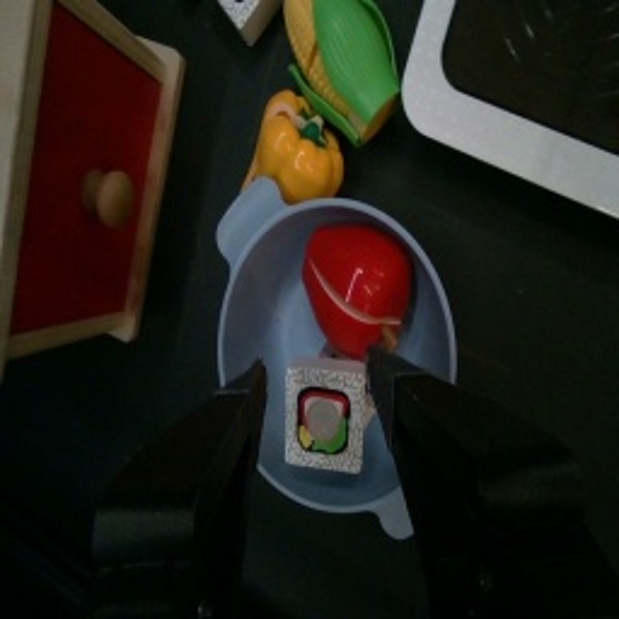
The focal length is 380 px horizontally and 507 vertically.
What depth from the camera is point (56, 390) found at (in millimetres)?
317

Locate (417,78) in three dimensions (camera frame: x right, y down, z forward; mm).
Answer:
(56, -93, 200)

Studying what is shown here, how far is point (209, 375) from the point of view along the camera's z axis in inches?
10.89

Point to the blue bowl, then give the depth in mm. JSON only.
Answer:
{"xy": [269, 325], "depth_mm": 240}

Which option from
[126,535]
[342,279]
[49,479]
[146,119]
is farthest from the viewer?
[49,479]

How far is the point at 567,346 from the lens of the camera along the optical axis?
0.717 feet

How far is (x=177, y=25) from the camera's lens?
0.841 ft

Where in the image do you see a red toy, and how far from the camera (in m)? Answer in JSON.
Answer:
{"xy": [366, 274], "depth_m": 0.190}

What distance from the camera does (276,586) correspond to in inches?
11.14

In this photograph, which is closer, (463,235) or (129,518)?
(129,518)

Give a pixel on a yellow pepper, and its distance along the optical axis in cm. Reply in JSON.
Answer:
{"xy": [296, 153], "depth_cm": 20.9}

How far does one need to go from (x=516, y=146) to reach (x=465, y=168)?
1.37 inches

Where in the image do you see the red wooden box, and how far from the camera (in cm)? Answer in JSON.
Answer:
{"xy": [88, 175], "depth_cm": 21.8}

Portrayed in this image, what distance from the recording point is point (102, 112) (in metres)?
0.22

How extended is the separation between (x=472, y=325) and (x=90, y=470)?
31.0 centimetres

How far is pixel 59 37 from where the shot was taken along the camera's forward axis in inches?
7.14

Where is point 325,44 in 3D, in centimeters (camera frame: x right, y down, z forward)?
(0.8, -10.6, 19.8)

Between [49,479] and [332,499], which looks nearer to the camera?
[332,499]

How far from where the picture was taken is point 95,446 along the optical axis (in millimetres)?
311

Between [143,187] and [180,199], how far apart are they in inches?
0.96

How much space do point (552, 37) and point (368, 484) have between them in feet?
0.65
